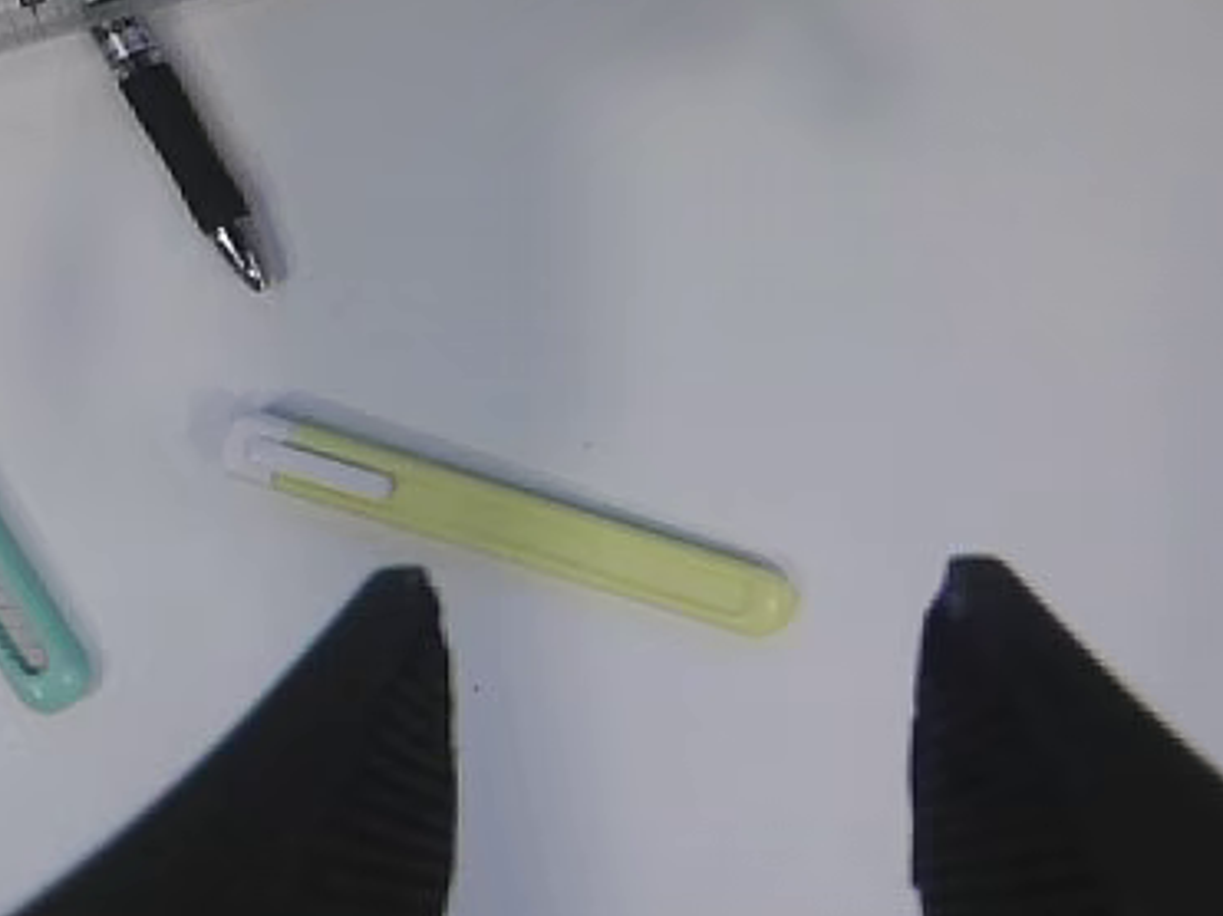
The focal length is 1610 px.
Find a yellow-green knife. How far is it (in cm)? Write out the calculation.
Location: (436, 499)
Edge pixels: (229, 436), (793, 608)
Size in the image = √((793 - 229)² + (608 - 436)²) = 590 px
Real size ≈ 12.9 cm
Depth = focal length × real size / size in the image = 1610 × 12.9 / 590 = 35.2 cm
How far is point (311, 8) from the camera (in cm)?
36.3
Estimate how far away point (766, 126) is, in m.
0.361
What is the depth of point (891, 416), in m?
0.360
